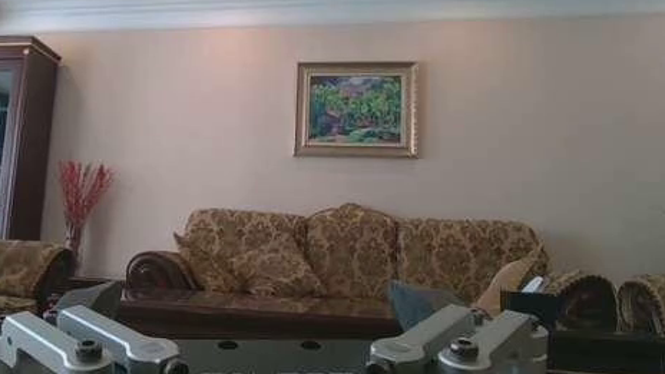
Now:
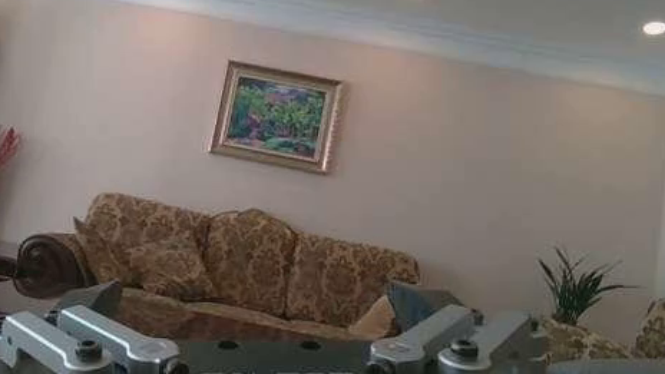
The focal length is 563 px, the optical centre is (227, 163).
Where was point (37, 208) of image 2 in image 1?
[139, 233]
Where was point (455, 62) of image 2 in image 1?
[531, 20]
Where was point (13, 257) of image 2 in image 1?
[122, 278]
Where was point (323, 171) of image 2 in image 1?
[412, 154]
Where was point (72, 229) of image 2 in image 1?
[174, 247]
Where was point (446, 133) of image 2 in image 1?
[537, 94]
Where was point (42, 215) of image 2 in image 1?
[144, 239]
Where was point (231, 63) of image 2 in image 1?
[300, 65]
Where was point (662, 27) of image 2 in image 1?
out of view
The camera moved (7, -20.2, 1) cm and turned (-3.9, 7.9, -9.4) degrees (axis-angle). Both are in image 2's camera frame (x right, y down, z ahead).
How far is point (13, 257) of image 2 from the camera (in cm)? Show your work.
In image 1: (122, 278)
Lens distortion: small
Corrected for the turn = (122, 278) rotated by (3.9, -7.9, 9.4) degrees = (26, 217)
Disparity in y = 217 - 257 = -40 px
Pixels from centre = 217 - 163 = 54 px
Depth = (focal length × move down - pixels from centre × move ahead) / disparity = (563 × (-20.2) - 54 × 1) / (-40) = (-11372.6 - 54) / (-40) = -11426.6 / (-40) = 285.7 cm
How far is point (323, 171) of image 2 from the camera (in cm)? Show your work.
In image 1: (412, 154)
Lens distortion: small
Corrected for the turn = (412, 154) rotated by (3.9, -7.9, 9.4) degrees = (332, 140)
Disparity in y = 140 - 171 = -31 px
Pixels from centre = 140 - 163 = -23 px
Depth = (focal length × move down - pixels from centre × move ahead) / disparity = (563 × (-20.2) - (-23) × 1) / (-31) = (-11372.6 - (-23)) / (-31) = -11349.6 / (-31) = 366.1 cm
